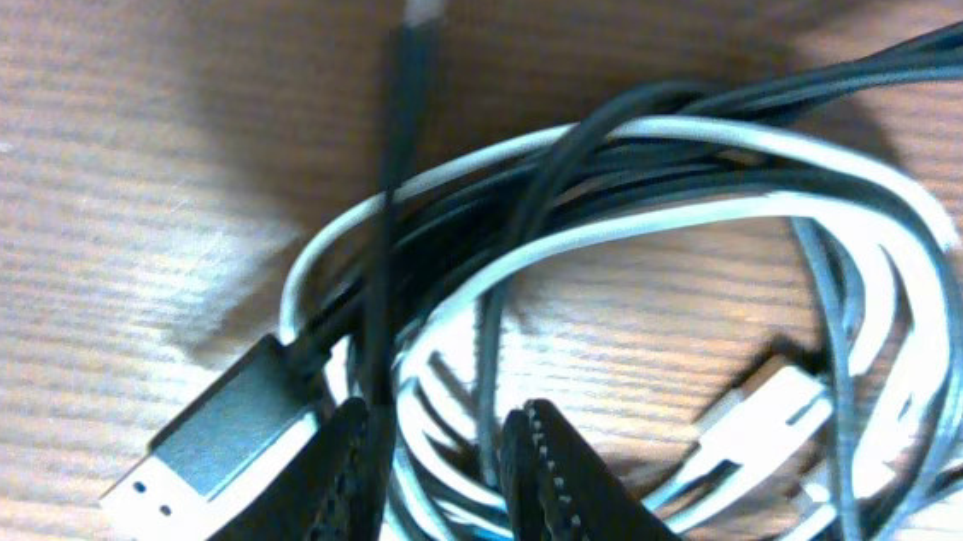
(1) Hey, is the plug at <226, 446> within 2 cm of your fingertips right now? (Y/N)
Solution: N
